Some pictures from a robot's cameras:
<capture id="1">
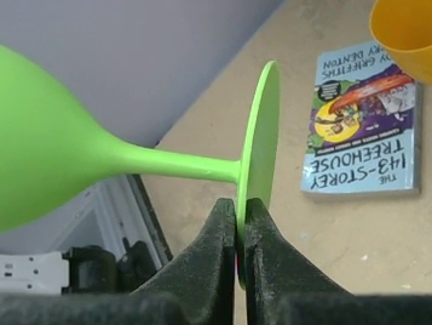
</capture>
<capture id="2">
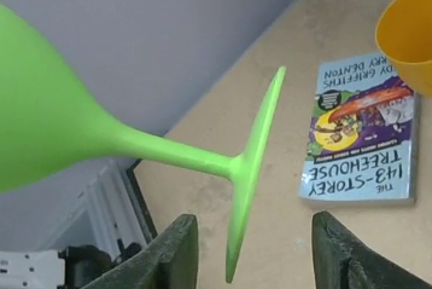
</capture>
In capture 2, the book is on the right.
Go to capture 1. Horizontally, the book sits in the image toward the right.
